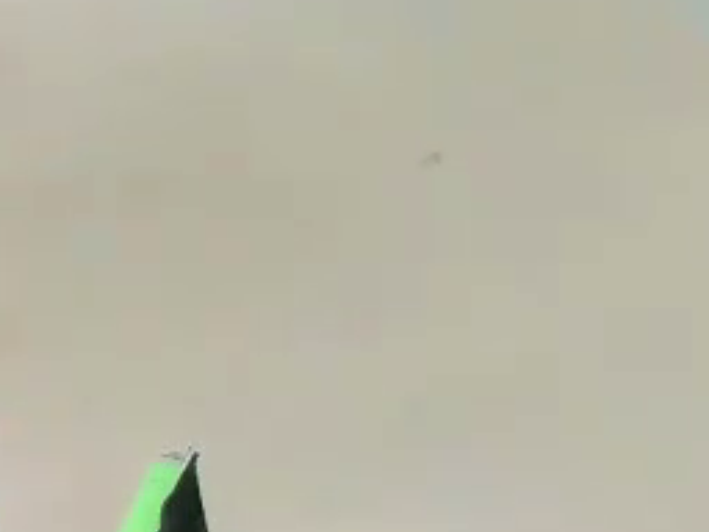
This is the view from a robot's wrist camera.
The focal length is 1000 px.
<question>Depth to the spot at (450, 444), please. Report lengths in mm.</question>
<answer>~563 mm</answer>
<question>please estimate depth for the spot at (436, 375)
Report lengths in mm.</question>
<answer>~591 mm</answer>
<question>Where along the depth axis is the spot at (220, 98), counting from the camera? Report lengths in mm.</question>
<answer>~763 mm</answer>
